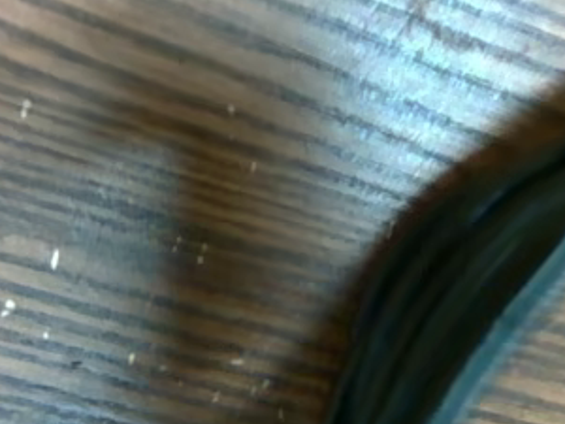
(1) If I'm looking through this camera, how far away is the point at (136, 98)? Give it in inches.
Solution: About 3.9 in.
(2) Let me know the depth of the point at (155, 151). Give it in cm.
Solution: Maybe 10.0 cm.
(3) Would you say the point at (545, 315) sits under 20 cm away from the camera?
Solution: Yes
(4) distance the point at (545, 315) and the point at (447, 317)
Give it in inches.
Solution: That's roughly 0.9 in.
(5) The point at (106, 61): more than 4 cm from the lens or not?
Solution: Yes
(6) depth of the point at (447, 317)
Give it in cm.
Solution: The camera is 9.4 cm from the point at (447, 317).
